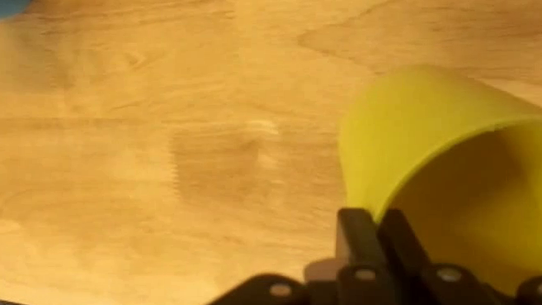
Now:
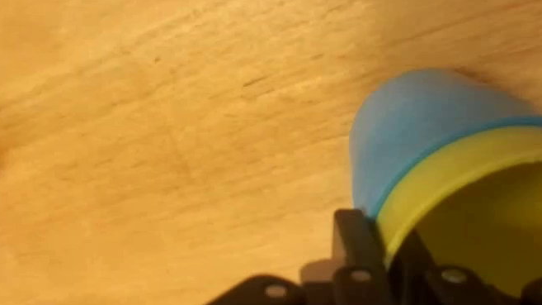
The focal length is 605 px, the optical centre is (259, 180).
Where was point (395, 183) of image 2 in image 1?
moved
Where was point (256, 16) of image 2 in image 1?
out of view
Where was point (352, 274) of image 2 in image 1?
on the gripper
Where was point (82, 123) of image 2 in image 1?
out of view
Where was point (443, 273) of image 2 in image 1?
on the gripper
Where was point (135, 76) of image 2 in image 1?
out of view
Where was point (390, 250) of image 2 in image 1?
on the gripper
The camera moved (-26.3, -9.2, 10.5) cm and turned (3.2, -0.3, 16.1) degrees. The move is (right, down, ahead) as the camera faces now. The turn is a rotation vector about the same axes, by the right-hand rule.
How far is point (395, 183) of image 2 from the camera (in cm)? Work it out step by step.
Match in image 1: it moved, so can't triangulate
Depth ≈ 15.5 cm
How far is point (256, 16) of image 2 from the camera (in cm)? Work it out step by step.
Match in image 1: out of view, so can't triangulate
Depth ≈ 25.4 cm
